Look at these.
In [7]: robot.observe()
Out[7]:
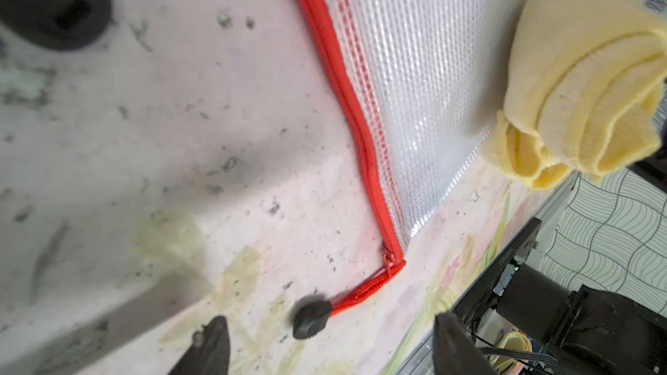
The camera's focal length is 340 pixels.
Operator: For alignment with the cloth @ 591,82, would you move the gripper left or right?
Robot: Right
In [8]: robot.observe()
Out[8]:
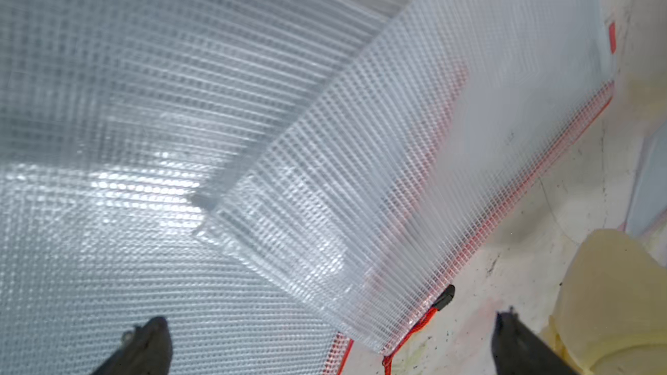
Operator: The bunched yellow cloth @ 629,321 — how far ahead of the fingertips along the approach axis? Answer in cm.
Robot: Roughly 5.3 centimeters
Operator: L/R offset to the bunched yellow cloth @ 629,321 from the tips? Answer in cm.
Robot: Right 14.9 centimeters
